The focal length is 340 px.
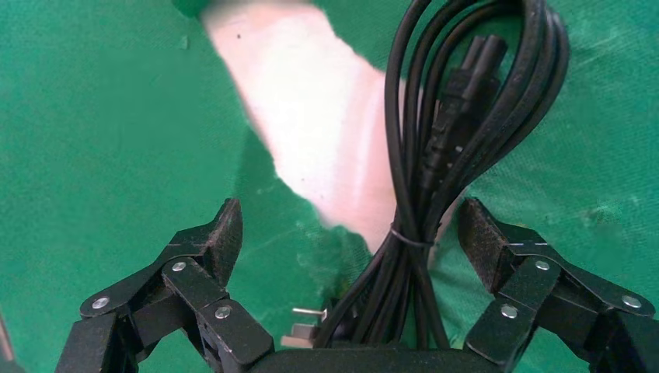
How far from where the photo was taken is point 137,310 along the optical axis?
9.5cm

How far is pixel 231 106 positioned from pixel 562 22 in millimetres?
153

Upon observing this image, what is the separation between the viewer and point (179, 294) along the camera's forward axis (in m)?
0.094

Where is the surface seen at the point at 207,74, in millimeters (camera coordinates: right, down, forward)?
(-66, -62, 181)

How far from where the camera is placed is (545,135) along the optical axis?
0.465 feet

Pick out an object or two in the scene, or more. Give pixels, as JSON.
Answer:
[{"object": "power cord", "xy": [459, 132]}]

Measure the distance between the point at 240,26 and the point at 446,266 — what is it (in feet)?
0.518

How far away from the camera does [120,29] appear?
190mm

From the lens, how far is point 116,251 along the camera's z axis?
0.233 meters

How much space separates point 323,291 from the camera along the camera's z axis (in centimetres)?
19.0

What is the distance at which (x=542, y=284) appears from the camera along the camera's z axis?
0.095 metres

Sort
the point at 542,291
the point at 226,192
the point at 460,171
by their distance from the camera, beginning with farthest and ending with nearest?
the point at 226,192 → the point at 460,171 → the point at 542,291

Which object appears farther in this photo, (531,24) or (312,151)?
(312,151)

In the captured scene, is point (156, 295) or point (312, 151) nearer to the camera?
point (156, 295)

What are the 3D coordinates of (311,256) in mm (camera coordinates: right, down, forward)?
(-11, 37, 187)

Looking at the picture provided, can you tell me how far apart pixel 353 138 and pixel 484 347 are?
11.3cm

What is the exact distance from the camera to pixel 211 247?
11.9 centimetres

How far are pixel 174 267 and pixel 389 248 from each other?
0.087 m
